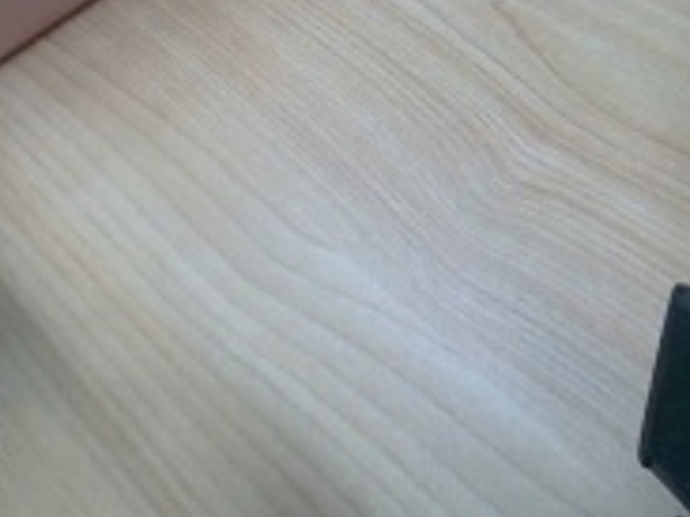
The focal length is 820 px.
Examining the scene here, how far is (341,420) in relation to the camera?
0.186 m

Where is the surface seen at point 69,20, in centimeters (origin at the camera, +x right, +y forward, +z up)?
(-9.5, 27.3, 8.1)

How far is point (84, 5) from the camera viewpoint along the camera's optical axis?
27.7cm

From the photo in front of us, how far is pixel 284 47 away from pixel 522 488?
0.494ft

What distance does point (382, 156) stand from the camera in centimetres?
22.9

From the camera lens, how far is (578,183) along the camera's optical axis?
0.716ft

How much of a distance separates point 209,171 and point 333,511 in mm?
103

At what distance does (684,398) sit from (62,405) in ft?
0.487

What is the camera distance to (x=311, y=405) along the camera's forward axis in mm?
189

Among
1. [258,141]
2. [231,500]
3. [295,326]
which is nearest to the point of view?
[231,500]

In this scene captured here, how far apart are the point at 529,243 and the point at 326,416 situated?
2.64 inches

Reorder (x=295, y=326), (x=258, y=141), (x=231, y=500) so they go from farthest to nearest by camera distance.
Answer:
1. (x=258, y=141)
2. (x=295, y=326)
3. (x=231, y=500)

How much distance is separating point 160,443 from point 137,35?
14.4 centimetres

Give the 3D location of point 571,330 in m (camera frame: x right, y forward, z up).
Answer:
(0.051, 0.195, -0.017)

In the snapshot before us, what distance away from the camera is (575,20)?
250 millimetres

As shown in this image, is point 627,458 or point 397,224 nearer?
point 627,458

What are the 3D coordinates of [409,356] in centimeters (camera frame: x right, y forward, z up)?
(1.4, 19.4, -2.3)

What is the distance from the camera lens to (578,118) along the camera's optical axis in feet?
0.754

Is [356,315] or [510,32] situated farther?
[510,32]

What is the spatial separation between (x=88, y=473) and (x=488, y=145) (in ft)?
0.438

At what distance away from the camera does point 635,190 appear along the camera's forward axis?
215mm

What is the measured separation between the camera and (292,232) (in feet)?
0.710
